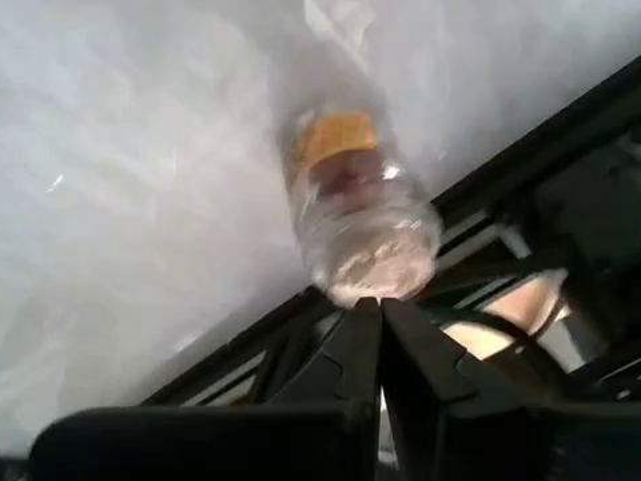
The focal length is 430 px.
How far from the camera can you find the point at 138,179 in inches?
6.02

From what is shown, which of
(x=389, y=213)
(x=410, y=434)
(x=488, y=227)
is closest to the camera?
(x=410, y=434)

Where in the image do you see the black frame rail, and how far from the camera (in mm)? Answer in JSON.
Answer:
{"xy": [548, 159], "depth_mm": 153}

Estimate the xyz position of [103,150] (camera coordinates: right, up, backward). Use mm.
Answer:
(-69, 29, -142)

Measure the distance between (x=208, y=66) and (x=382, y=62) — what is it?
5.4 cm

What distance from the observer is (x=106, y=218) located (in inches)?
6.42

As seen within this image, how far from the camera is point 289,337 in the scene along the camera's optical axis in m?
0.21

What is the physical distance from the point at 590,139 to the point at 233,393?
0.22 meters

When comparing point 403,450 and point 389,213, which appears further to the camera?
point 389,213

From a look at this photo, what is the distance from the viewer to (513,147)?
0.564 feet

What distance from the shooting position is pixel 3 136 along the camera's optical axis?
133 mm

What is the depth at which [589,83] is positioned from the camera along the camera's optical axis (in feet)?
0.52

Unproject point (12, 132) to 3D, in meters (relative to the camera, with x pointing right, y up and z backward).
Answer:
(-0.091, 0.032, -0.133)

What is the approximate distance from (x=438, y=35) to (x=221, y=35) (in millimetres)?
66

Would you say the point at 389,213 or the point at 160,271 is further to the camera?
the point at 160,271

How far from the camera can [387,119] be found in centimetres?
15.4

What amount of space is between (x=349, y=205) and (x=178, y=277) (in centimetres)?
10.3

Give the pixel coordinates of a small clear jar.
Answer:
(354, 213)

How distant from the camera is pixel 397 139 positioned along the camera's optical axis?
0.16m
